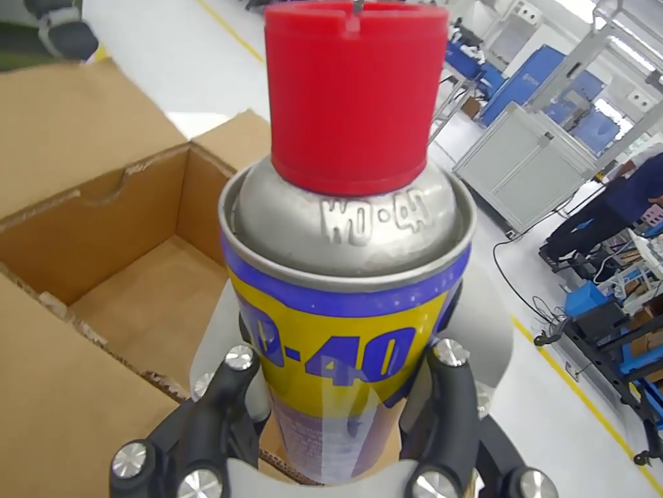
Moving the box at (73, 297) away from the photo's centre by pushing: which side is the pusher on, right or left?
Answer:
right
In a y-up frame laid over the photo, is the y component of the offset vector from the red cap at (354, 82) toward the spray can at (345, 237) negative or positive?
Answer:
negative
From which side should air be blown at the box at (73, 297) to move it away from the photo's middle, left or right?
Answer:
right
